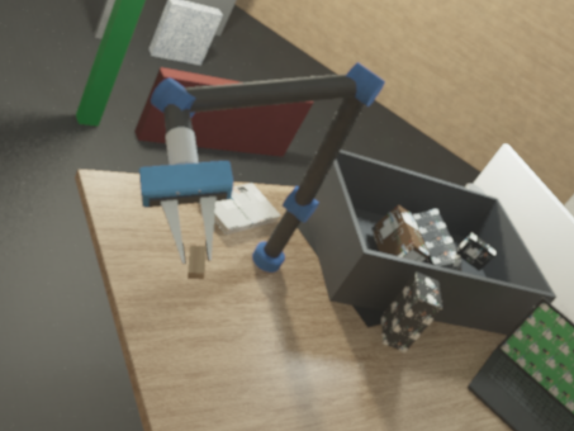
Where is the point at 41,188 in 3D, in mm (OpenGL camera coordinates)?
(-923, 104, -2599)

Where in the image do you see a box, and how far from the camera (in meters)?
(475, 251), 1.812 meters

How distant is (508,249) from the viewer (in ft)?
6.39

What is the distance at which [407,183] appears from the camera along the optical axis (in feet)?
6.35

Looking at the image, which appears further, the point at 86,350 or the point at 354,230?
the point at 86,350

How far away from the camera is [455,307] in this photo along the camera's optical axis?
1.72m

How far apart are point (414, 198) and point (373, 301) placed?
45.4 cm

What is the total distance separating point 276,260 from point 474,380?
55.3 centimetres

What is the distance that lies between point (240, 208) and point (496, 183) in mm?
960

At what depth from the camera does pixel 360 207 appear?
1.97 m

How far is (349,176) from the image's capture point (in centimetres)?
188.4

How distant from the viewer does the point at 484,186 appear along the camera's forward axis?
2249 mm

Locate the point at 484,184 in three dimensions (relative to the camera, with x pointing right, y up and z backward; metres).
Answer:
(0.663, 0.104, -2.250)

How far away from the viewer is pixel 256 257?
1.59m

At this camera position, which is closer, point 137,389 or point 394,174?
point 137,389

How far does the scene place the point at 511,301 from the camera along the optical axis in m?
1.74

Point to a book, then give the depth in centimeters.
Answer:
[245,211], 169.9 centimeters

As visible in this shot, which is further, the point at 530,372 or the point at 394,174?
the point at 394,174

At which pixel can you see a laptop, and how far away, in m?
(554,387), 1.697 m

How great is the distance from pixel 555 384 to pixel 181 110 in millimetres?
1173
